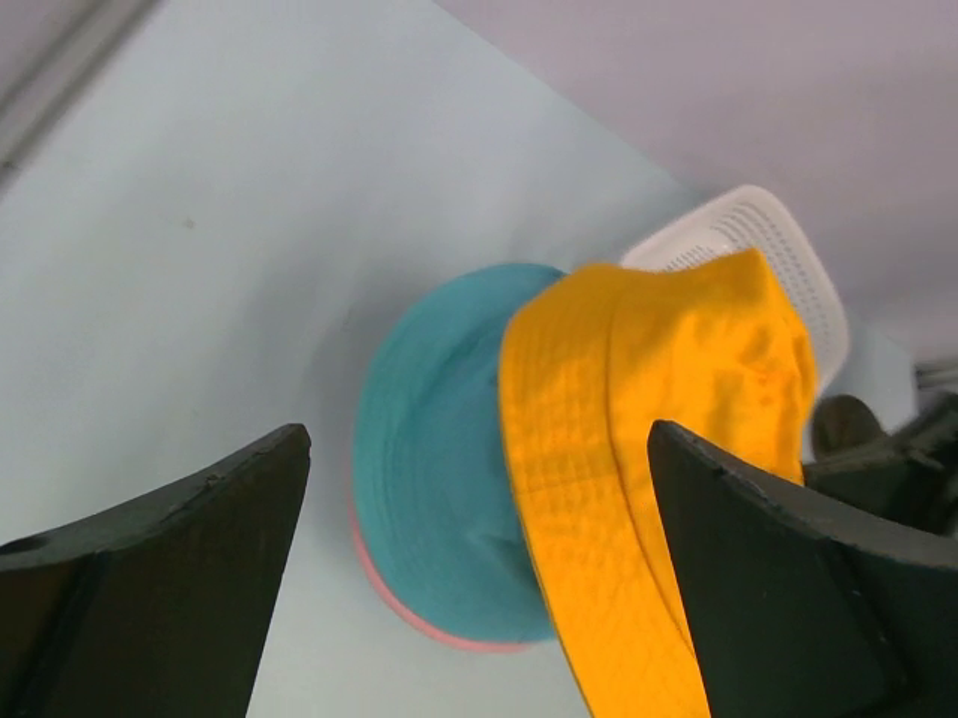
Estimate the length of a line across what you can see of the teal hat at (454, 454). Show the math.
Physical span: about 21.7 cm
Edge pixels: (450, 641), (459, 278)
Span in the image = sqrt((459 - 450)^2 + (641 - 278)^2) = 363 px
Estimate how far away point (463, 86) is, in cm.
61.5
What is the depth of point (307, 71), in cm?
53.4
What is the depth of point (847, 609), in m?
0.068
